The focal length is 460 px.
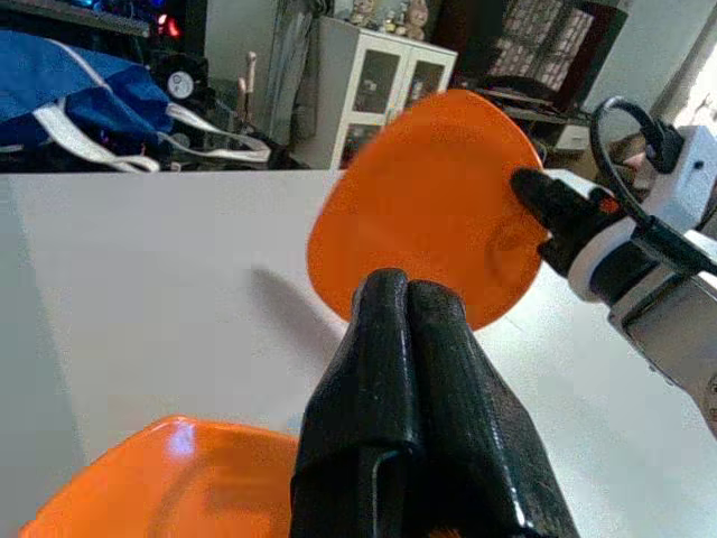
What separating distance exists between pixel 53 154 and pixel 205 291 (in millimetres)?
394

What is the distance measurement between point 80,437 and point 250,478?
0.407 feet

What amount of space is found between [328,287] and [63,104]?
0.488 metres

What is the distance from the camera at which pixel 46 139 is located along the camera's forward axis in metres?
0.610

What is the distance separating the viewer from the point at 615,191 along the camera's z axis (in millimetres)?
258

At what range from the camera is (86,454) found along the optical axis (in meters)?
0.274

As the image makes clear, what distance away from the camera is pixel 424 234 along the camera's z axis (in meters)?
0.377

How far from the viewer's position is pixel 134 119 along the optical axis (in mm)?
697

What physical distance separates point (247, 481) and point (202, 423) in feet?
0.127

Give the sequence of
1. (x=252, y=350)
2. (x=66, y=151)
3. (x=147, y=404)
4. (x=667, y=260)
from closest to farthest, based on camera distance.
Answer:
(x=667, y=260), (x=147, y=404), (x=252, y=350), (x=66, y=151)

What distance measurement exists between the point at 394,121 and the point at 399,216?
81 mm

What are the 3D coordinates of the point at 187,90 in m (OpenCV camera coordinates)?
(-0.341, -0.349, 0.872)

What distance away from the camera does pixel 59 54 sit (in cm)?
61.5

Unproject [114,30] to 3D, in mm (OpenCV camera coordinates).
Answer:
(-445, -429, 804)

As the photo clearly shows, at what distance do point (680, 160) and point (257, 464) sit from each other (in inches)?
11.82

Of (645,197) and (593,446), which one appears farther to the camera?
(593,446)

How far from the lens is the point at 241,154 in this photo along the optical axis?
79.4 centimetres

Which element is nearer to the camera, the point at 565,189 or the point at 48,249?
the point at 565,189

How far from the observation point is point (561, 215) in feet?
0.980

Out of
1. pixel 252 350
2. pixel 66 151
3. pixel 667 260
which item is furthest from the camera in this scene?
pixel 66 151

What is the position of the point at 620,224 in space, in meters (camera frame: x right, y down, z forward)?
(0.153, -0.028, 0.271)

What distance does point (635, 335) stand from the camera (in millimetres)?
261

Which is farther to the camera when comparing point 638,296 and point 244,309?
point 244,309
